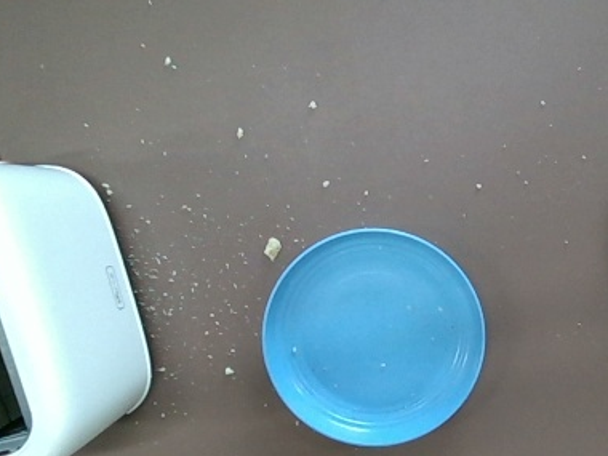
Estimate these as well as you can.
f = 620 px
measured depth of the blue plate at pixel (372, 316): 57 cm
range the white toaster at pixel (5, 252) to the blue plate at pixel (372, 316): 29 cm
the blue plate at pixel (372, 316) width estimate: 20 cm
